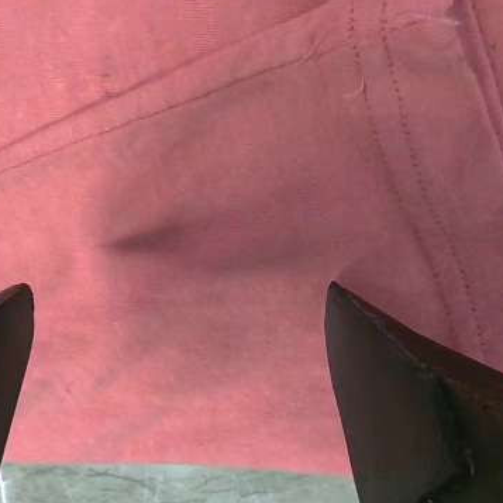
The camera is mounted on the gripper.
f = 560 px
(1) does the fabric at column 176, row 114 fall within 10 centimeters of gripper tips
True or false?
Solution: true
